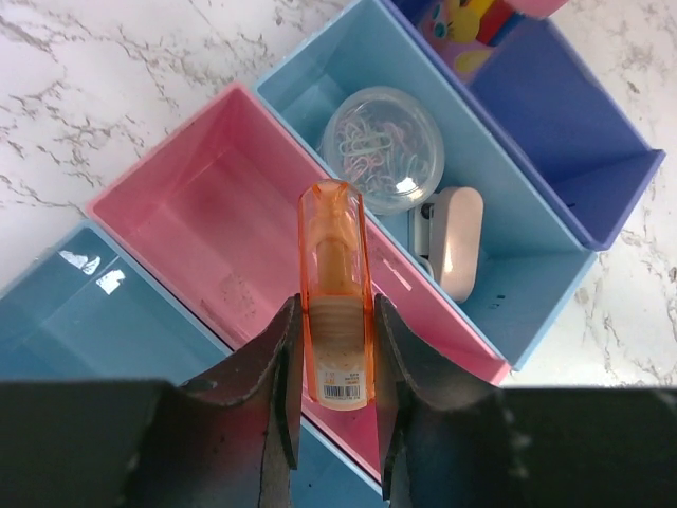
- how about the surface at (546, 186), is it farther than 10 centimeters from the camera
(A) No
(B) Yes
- B
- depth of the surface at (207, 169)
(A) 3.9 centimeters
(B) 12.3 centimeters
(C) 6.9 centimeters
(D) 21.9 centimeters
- D
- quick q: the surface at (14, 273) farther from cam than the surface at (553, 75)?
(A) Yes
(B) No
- B
